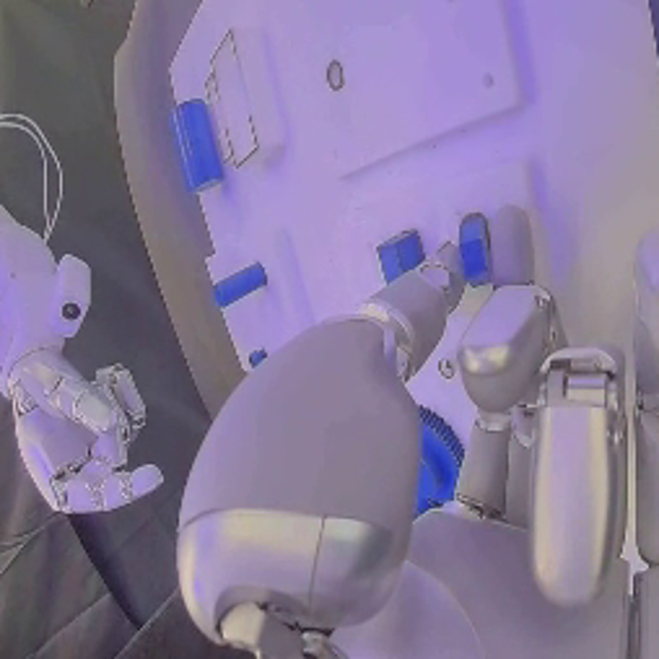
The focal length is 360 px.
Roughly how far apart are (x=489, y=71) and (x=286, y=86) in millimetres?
135

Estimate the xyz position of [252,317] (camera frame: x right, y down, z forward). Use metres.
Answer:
(-0.073, -0.009, 0.341)

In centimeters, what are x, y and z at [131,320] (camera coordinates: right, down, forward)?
(-63.4, -1.7, 106.6)

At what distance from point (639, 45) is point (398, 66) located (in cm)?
9.9

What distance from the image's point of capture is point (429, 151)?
0.145m

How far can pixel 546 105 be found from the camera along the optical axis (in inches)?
3.95

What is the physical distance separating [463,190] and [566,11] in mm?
72

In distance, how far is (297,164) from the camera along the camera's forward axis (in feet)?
0.717

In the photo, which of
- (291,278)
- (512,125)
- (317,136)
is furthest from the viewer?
(291,278)

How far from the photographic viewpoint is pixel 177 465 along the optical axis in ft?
4.103

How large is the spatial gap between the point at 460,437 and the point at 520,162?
0.442ft

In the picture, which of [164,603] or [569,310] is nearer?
[569,310]

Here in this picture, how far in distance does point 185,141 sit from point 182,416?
111.0 cm

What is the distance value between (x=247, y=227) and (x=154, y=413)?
3.514 ft

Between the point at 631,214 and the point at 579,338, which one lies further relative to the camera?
the point at 579,338

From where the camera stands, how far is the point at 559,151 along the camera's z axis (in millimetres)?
103

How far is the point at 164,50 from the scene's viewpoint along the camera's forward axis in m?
0.351

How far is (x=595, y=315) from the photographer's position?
11.2 centimetres

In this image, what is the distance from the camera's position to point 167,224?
514 millimetres

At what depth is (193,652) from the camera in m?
0.864

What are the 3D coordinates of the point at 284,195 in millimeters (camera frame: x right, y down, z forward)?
(-34, -73, 241)

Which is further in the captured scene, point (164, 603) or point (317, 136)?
point (164, 603)

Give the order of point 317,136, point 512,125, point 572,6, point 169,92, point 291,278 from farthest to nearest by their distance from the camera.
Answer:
point 169,92 > point 291,278 > point 317,136 > point 512,125 > point 572,6
